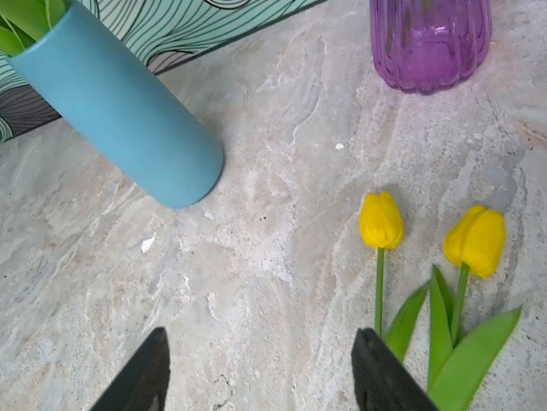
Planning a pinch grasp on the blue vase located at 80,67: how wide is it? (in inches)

3.4 in

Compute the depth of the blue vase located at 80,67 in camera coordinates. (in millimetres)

265 mm

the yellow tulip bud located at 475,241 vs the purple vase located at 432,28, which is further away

the purple vase

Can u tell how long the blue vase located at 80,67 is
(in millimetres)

214 mm

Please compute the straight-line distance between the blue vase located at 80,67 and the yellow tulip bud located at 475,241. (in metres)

0.323 m

